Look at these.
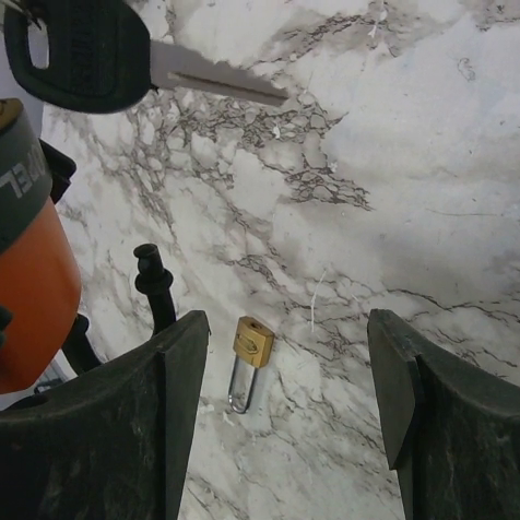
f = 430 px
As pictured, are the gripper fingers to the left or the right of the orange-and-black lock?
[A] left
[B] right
B

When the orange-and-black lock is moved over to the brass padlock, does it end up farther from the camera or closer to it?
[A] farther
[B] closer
A

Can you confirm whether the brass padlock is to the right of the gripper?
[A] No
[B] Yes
A

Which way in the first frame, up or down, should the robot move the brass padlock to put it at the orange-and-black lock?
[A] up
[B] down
A

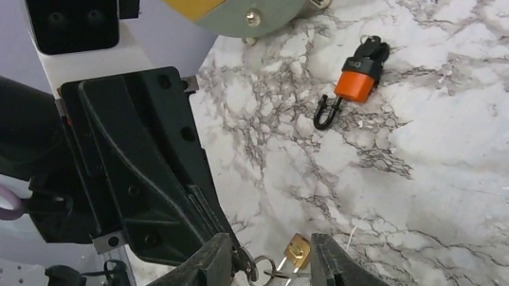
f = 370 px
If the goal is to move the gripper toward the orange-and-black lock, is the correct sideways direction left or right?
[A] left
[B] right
B

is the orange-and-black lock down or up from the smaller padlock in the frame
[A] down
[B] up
B

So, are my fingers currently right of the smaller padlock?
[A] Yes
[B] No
B

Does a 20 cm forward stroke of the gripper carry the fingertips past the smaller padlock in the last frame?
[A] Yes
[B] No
A

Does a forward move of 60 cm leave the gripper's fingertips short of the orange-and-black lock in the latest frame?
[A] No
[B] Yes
A

